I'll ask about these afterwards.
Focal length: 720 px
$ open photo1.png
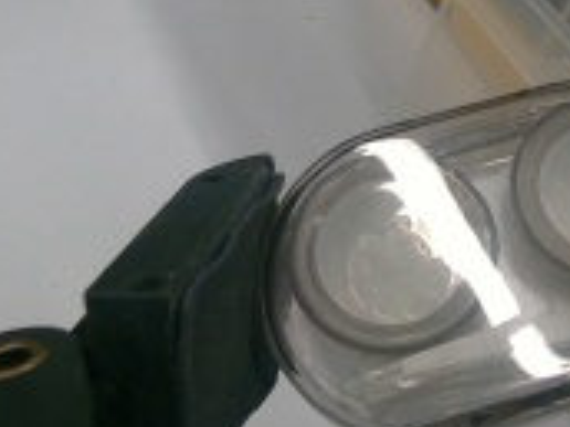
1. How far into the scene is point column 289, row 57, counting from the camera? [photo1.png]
That's 296 millimeters.
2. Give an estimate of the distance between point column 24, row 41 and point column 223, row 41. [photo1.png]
It comes to 69 millimeters.
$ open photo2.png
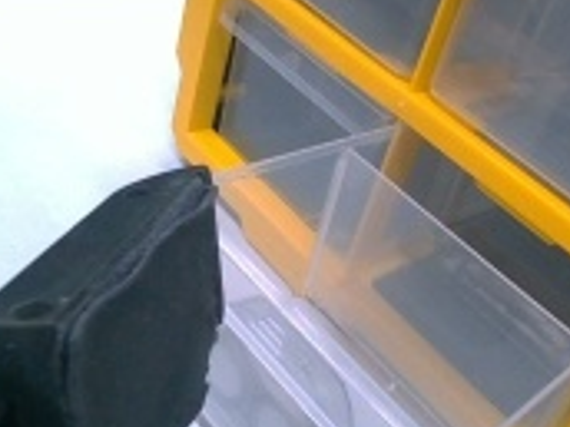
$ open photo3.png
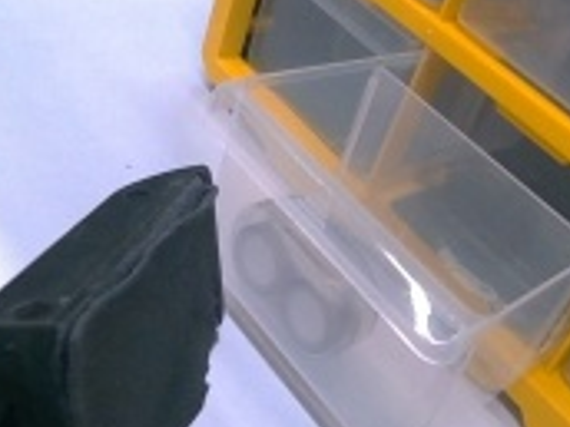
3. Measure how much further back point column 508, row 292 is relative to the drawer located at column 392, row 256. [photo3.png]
Looks like 70 millimeters.
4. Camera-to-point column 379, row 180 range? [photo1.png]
Maybe 81 millimeters.
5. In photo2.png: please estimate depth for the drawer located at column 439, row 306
Approximately 257 millimeters.
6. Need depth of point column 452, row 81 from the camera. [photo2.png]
Approximately 265 millimeters.
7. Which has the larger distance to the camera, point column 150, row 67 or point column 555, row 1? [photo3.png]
That would be point column 150, row 67.
